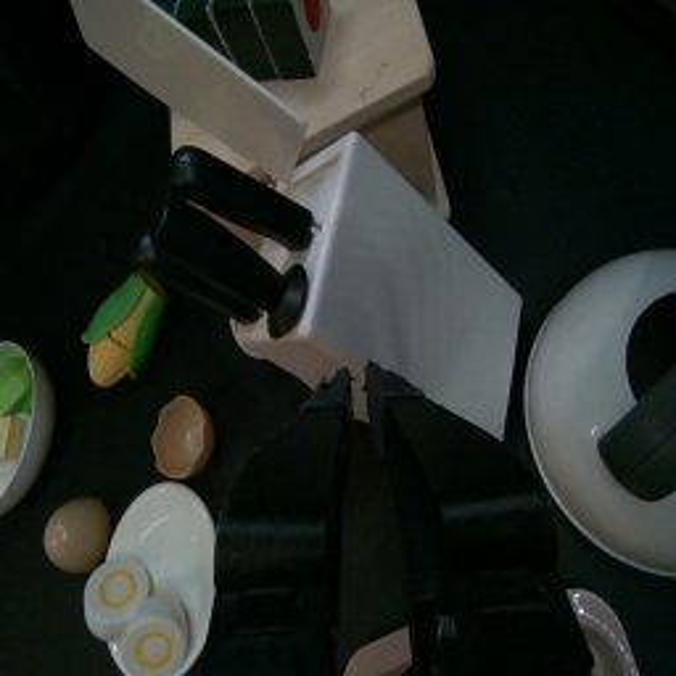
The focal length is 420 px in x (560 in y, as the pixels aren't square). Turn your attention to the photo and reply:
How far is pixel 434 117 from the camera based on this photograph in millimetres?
295

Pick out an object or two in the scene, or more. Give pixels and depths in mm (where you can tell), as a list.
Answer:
- corn cob [117,326]: 300 mm
- cleaver [199,83]

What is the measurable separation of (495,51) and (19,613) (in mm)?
466

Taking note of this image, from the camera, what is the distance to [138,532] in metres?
0.282

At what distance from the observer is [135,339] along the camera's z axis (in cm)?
30.2

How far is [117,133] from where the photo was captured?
416mm

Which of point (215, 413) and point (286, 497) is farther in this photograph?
point (215, 413)

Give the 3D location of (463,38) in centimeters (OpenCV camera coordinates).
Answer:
(9.2, -16.6, 30.6)

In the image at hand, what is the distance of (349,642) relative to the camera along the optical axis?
0.751ft

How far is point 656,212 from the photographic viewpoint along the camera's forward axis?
0.231 meters

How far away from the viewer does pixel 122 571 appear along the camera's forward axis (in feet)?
0.872

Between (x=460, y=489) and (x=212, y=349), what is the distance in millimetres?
262

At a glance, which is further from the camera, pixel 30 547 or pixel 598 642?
pixel 30 547

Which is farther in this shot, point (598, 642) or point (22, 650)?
point (22, 650)

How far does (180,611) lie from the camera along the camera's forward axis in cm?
25.6

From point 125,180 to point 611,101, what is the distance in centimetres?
39.8

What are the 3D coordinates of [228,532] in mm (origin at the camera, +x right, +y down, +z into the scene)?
(-19, 25, 71)

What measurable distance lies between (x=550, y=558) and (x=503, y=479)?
0.48 inches
